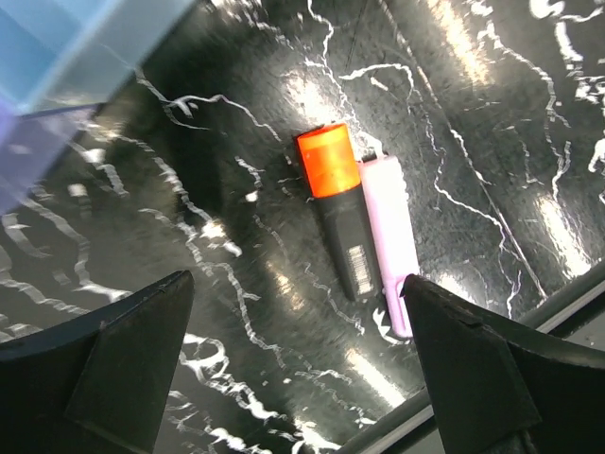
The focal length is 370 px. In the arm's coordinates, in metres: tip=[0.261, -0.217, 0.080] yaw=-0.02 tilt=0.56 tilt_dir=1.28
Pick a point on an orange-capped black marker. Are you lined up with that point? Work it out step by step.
Orange-capped black marker: pixel (326, 151)
Where the gripper would land: (280, 225)
Offset right in the image ≈ 0.022 m
Offset up in the image ≈ 0.043 m
Image right, in the arm's axes = (cos(yaw), sin(yaw)) = (cos(-0.02), sin(-0.02)) = (1.000, -0.020)
Image up, in the arm's axes = (-sin(yaw), cos(yaw)) = (0.020, 1.000)
Move = offset right × image right + offset up × image up = 0.022 × (1.000, -0.020) + 0.043 × (0.020, 1.000) = (0.023, 0.043) m
Goal = tip + move = (0.261, -0.217) + (0.023, 0.043) = (0.284, -0.174) m
Length of the move = √(0.023² + 0.043²) = 0.049 m
Lined up (within 0.02 m)? 0.049 ≥ 0.02, so no
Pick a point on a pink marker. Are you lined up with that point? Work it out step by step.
Pink marker: pixel (381, 174)
Where the gripper would land: (280, 225)
Offset right in the image ≈ 0.054 m
Offset up in the image ≈ 0.031 m
Image right, in the arm's axes = (cos(yaw), sin(yaw)) = (cos(-0.02), sin(-0.02)) = (1.000, -0.020)
Image up, in the arm's axes = (-sin(yaw), cos(yaw)) = (0.020, 1.000)
Move = offset right × image right + offset up × image up = 0.054 × (1.000, -0.020) + 0.031 × (0.020, 1.000) = (0.055, 0.030) m
Goal = tip + move = (0.261, -0.217) + (0.055, 0.030) = (0.316, -0.187) m
Length of the move = √(0.055² + 0.030²) = 0.063 m
Lined up (within 0.02 m)? 0.063 ≥ 0.02, so no
